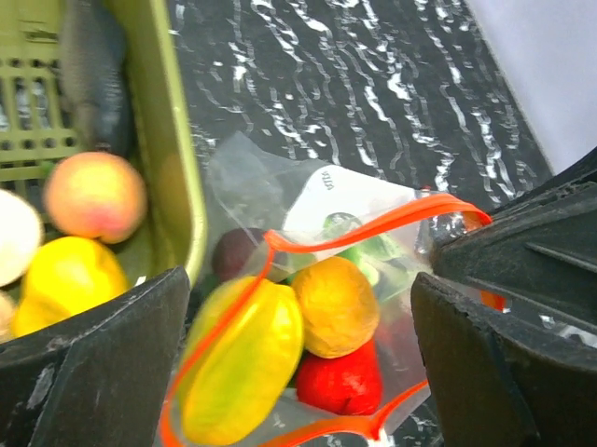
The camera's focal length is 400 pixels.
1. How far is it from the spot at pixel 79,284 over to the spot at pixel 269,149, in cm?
roughly 25.5 centimetres
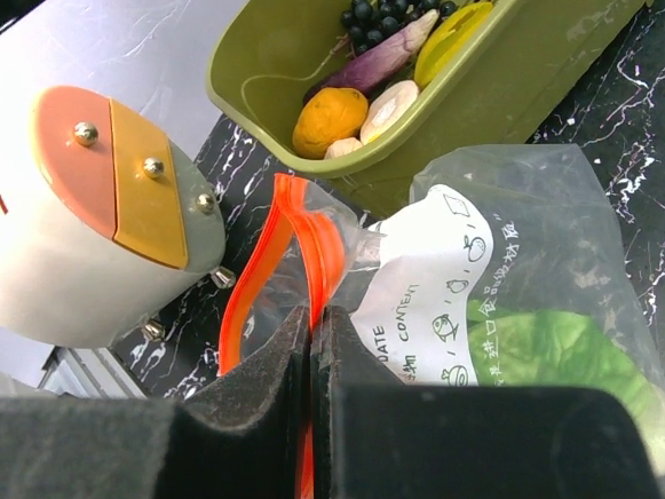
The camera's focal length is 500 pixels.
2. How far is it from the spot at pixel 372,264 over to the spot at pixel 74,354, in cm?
roughly 72.2 centimetres
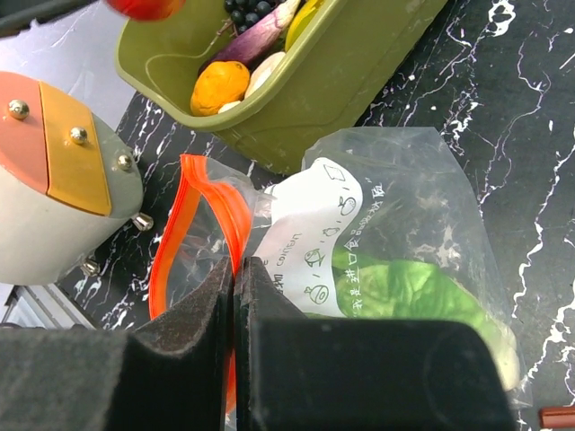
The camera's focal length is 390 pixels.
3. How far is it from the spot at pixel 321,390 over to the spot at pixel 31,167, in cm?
roughly 47.4 centimetres
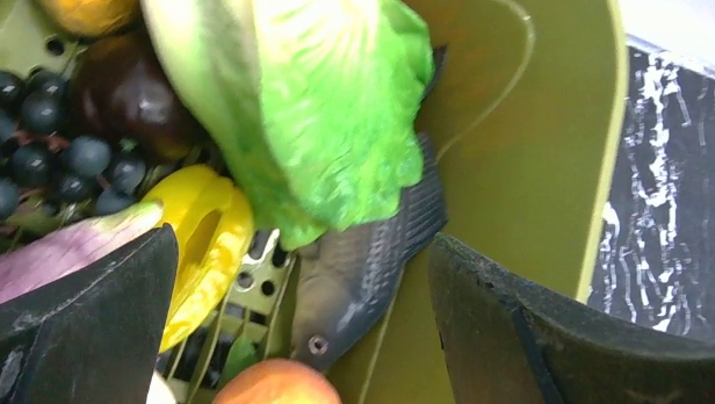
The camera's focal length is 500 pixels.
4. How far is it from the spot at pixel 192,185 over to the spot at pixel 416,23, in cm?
roughly 13.5 centimetres
